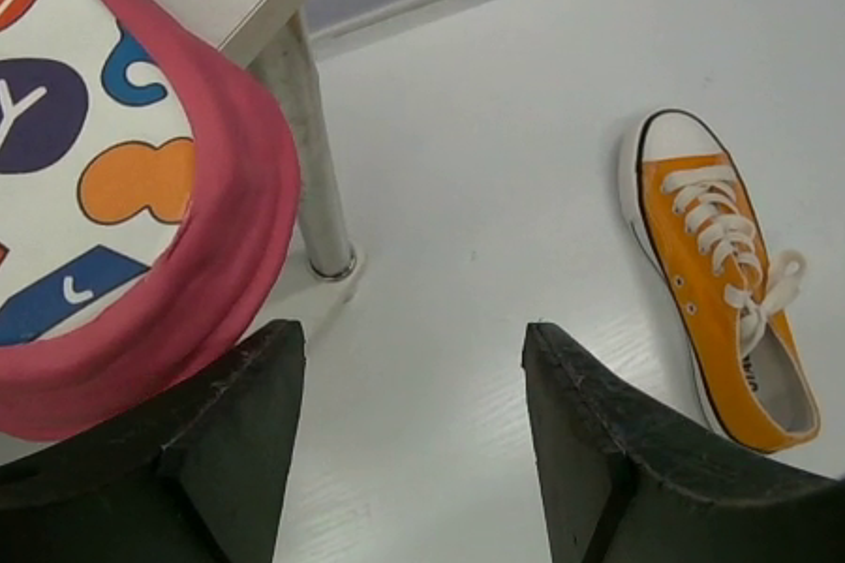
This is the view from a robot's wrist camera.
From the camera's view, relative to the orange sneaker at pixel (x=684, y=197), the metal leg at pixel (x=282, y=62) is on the left.
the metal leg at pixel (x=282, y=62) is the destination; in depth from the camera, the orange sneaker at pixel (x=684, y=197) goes closer
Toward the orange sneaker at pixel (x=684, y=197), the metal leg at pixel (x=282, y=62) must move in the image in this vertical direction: down.
